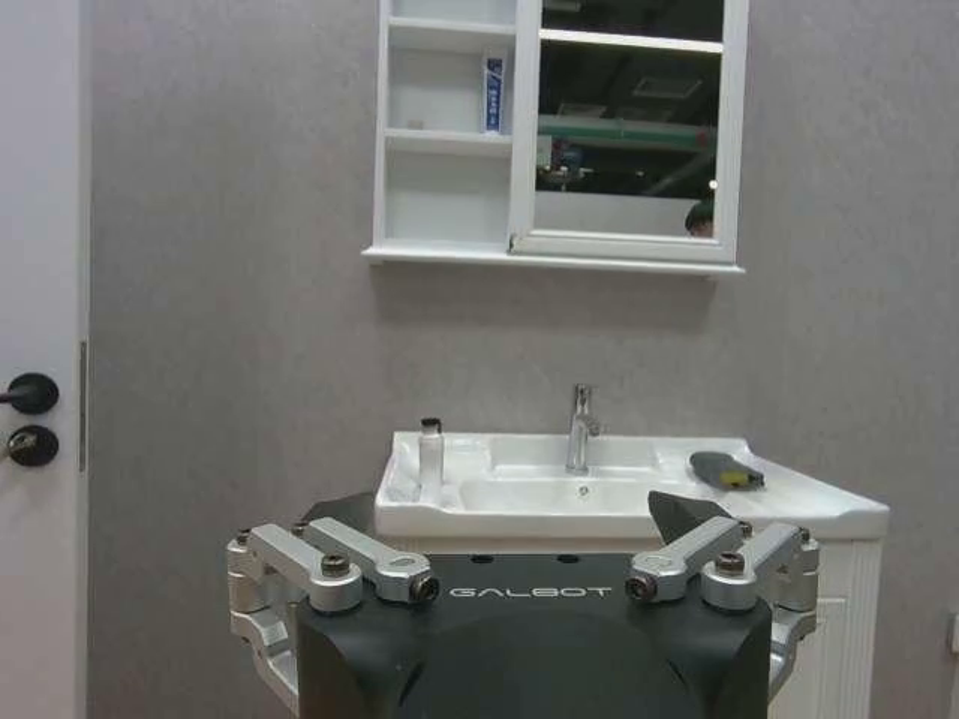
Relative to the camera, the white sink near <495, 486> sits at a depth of 120 centimetres.
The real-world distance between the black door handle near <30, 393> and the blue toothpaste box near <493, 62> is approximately 103 centimetres.
